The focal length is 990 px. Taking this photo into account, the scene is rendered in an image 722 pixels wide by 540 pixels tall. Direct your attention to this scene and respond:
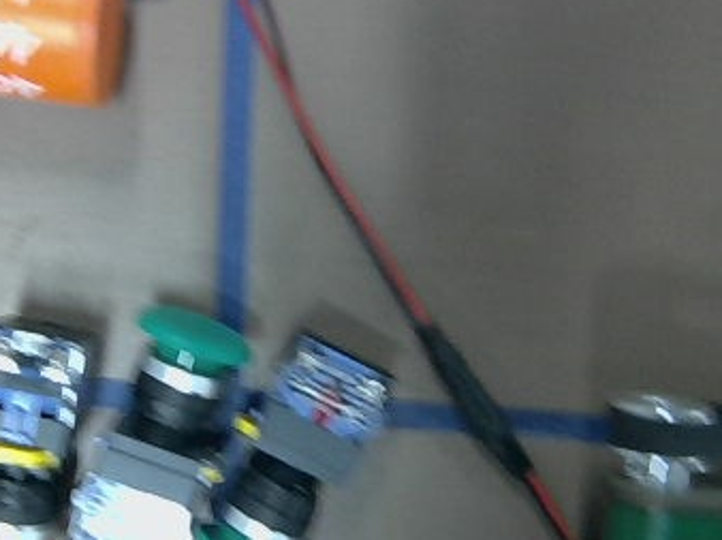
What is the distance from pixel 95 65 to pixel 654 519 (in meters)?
0.199

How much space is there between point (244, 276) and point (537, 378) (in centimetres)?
10.4

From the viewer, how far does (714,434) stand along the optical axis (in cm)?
27.3

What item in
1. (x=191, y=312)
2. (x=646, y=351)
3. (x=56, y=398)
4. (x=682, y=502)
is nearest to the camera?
(x=682, y=502)

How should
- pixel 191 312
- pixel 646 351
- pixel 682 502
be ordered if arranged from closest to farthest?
pixel 682 502
pixel 191 312
pixel 646 351

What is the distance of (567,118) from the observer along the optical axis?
336mm

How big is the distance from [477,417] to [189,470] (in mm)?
97

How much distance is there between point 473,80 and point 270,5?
70mm

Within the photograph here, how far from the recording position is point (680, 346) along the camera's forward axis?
0.344 meters

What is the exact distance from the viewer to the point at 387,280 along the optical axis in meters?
0.333

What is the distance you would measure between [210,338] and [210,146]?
0.066 m

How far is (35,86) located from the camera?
28.5 centimetres

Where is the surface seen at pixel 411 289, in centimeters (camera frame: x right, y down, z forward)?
(1.7, 0.7, 33.4)

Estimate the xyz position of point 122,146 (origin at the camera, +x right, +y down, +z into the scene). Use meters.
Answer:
(-0.078, -0.041, 0.323)

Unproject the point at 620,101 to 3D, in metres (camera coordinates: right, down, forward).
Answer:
(0.084, -0.055, 0.338)

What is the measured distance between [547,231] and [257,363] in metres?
0.106

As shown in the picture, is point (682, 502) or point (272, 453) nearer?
point (682, 502)

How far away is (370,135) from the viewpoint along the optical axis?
1.084ft

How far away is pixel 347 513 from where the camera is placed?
337 mm

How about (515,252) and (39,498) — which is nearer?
(39,498)

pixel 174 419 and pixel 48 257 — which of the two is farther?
pixel 48 257

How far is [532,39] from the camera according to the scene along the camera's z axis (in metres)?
0.334

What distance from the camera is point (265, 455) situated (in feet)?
1.013
